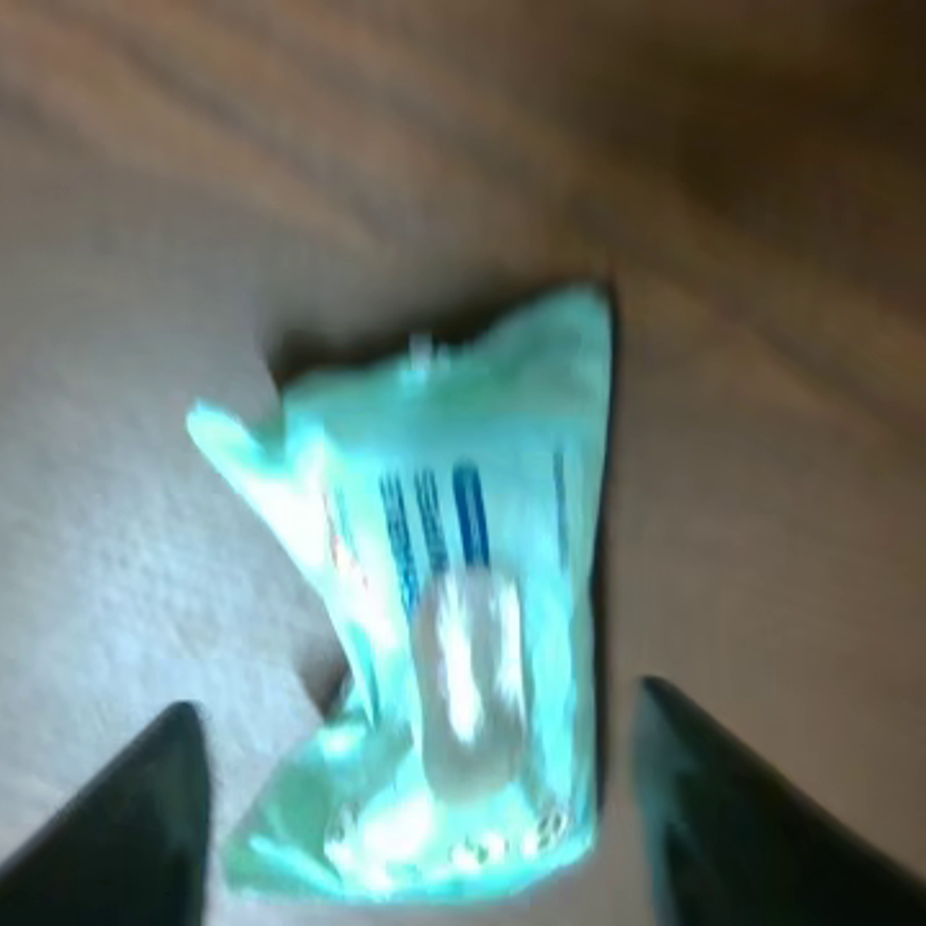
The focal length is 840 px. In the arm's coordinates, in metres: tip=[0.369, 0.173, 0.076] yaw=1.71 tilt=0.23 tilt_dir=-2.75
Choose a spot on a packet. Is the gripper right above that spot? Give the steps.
Packet: pixel (433, 592)
Spot straight below the gripper: (415, 609)
Gap right in the picture ≈ 0.002 m
Gap up in the picture ≈ 0.003 m
Picture right, in the arm's axes = (cos(yaw), sin(yaw)) = (cos(1.71), sin(1.71)) = (-0.139, 0.990)
Picture up, in the arm's axes = (-sin(yaw), cos(yaw)) = (-0.990, -0.139)
Move = gap right * picture right + gap up * picture up = 0.002 * (-0.139, 0.990) + 0.003 * (-0.990, -0.139) = (-0.003, 0.002) m
New position = tip + move = (0.369, 0.173) + (-0.003, 0.002) = (0.366, 0.175) m
Length of the move = sqrt((-0.003)^2 + 0.002^2) = 0.004 m
Lined up (within 0.02 m)? 0.004 < 0.02, so yes
